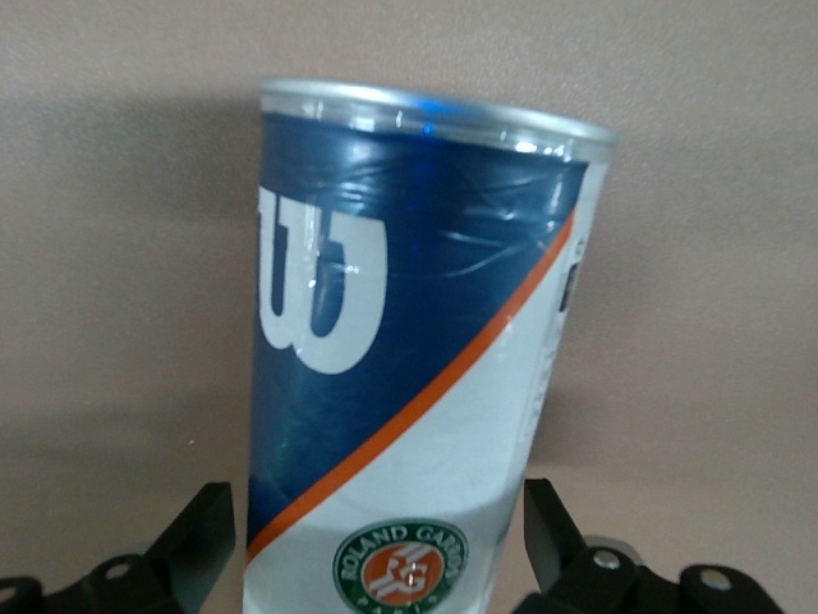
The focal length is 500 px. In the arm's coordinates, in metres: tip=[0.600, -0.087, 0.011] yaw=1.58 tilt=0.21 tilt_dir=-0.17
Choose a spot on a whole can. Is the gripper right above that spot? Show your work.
Whole can: pixel (424, 220)
Going straight down, the gripper lands at: (383, 455)
Error right in the image: about 0.015 m
Error up in the image: about 0.097 m
Image right, in the arm's axes = (cos(yaw), sin(yaw)) = (cos(1.58), sin(1.58)) = (-0.009, 1.000)
Image up, in the arm's axes = (-sin(yaw), cos(yaw)) = (-1.000, -0.009)
Move = error right * image right + error up * image up = 0.015 * (-0.009, 1.000) + 0.097 * (-1.000, -0.009) = (-0.097, 0.014) m
Target = tip + move = (0.600, -0.087) + (-0.097, 0.014) = (0.503, -0.073) m
Length of the move = sqrt((-0.097)^2 + 0.014^2) = 0.098 m
Lined up (within 0.02 m)? 0.098 >= 0.02, so no
